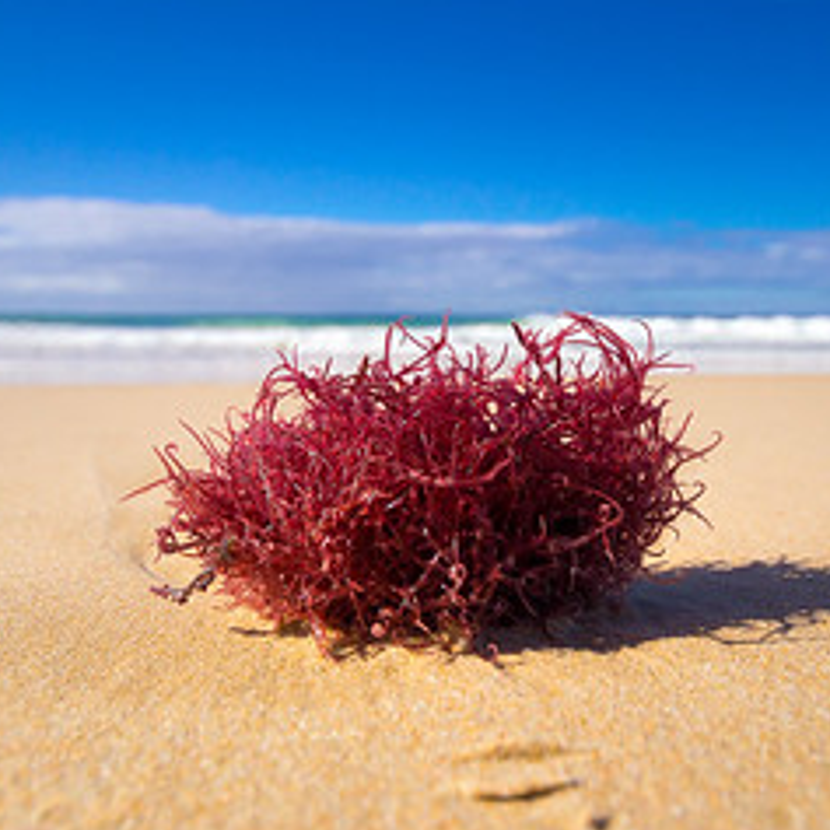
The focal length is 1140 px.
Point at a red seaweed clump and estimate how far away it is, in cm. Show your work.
Position in the image: (436, 485)
Edges: (162, 534), (709, 443)
Span in the image = sqrt((709 - 162)^2 + (534 - 443)^2) = 555 px
True span ≈ 14.0 cm
Distance from the camera = focal length * true span / span in the image = 1140 * 14.0 / 555 = 28.8 cm
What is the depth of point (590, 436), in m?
0.292
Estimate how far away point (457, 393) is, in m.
0.282
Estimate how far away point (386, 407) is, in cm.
28.3
